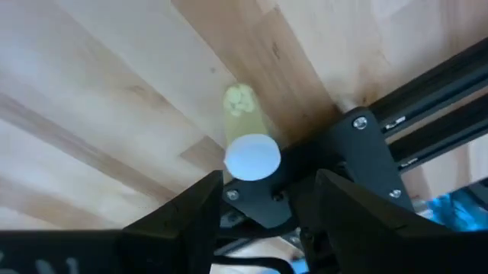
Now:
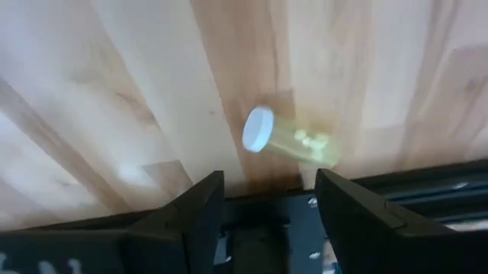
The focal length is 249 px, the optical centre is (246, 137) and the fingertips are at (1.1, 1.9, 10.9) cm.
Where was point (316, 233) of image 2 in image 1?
[381, 162]
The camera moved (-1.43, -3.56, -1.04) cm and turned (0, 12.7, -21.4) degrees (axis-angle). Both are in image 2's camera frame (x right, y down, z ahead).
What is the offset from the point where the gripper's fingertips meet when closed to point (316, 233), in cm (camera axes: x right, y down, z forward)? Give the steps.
In image 1: (381, 162)
Lens distortion: small
Corrected for the turn = (381, 162) rotated by (0, -12.7, 21.4) degrees = (301, 194)
Parallax in y = 194 - 233 = -39 px
Pixels from centre = 194 - 137 = 57 px
Depth = (focal length * move down - pixels from centre * move ahead) / parallax = (249 * (-3.56) - 57 * (-1.04)) / (-39) = (-886.44 - (-59.28)) / (-39) = -827.16 / (-39) = 21.2 cm
Right of the camera = (x - centre x) * depth / focal length = (316 - 246) * 21.2 / 249 = 6.0 cm
Down from the camera = (y - centre y) * depth / focal length = (233 - 137) * 21.2 / 249 = 8.2 cm
From the fingertips = (right, down, depth) - fingertips = (6.0, 8.2, 21.2) - (1.1, 1.9, 10.9) = (4.9, 6.3, 10.3) cm
Between the fingers? no
